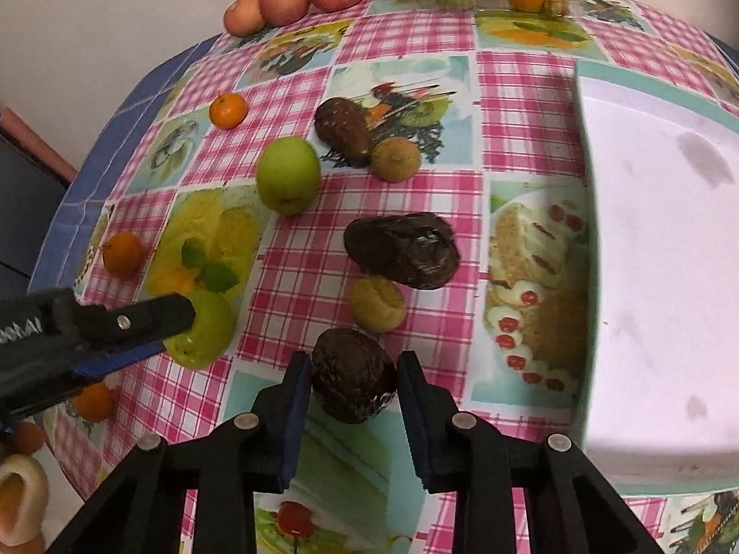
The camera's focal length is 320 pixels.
Input: which is wider irl, the brown kiwi-like fruit at column 397, row 158 or the green fruit at column 288, row 180? Format: JSON
Output: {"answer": "green fruit"}
Input: In the wrist camera's frame, what's the left/right, up/down and forward/back translation from the green fruit at column 288, row 180 to the brown kiwi-like fruit at column 397, row 158? Use centimetres. Round it. Count right and up and forward as positive. Format: JSON
Output: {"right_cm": 6, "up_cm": 1, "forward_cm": -1}
